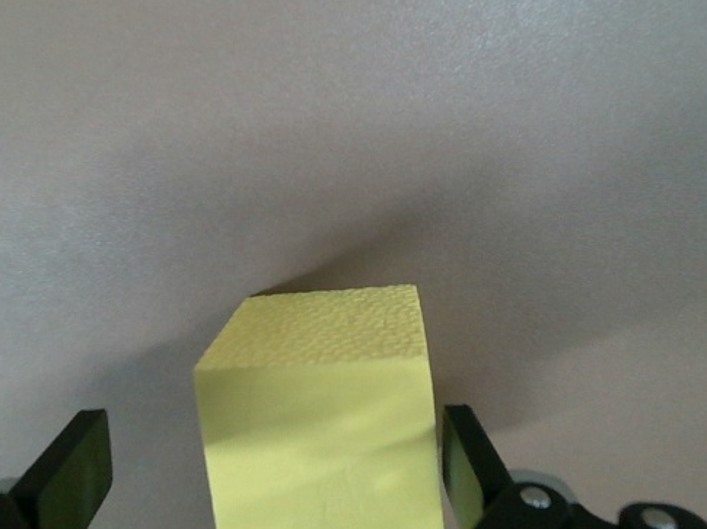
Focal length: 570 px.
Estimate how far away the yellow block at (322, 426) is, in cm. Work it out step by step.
Physical span: about 5.8 cm
Edge pixels: (202, 436), (433, 418)
Span in pixels = sqrt((433 - 202)^2 + (436 - 418)^2) = 232 px
Depth = focal length * physical span / span in pixels = 570 * 5.8 / 232 = 14.2 cm
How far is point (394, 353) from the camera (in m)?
0.137
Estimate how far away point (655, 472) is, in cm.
19.2
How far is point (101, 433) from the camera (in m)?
0.143
